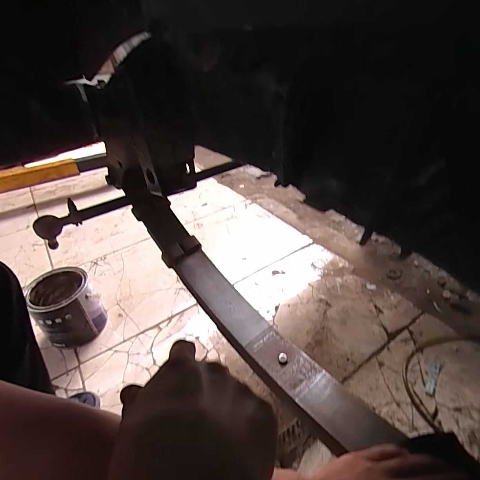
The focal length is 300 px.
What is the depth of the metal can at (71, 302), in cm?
78.4
